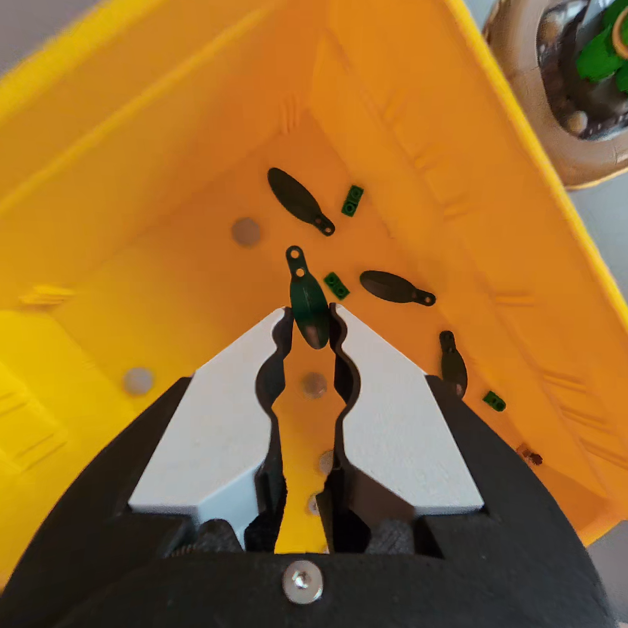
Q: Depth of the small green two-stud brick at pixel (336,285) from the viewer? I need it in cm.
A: 20.3
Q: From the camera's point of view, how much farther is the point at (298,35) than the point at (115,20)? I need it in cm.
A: 4.9
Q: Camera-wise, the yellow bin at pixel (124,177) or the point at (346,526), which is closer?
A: yellow bin at pixel (124,177)
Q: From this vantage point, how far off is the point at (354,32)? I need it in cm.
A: 13.6
